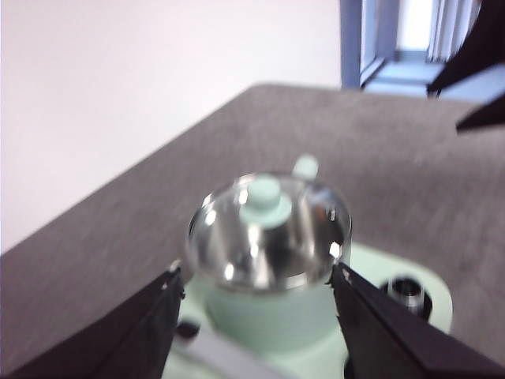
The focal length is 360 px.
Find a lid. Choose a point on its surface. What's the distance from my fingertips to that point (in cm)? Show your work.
Where the fingertips would meet: at (261, 275), depth ≈ 12.3 cm
Lid: at (269, 233), depth ≈ 32.6 cm
Ahead = object depth − fingertip depth = 32.6 − 12.3 = 20.3 cm
Right of the fingertips ≈ 0.9 cm
Down from the fingertips ≈ 1.0 cm
Distance = √(ahead² + right² + down²) = √(20.3² + 0.9² + 1.0²) = 20.3 cm
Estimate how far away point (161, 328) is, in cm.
10.1
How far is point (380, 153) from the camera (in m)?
0.679
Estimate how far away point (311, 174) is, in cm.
44.9
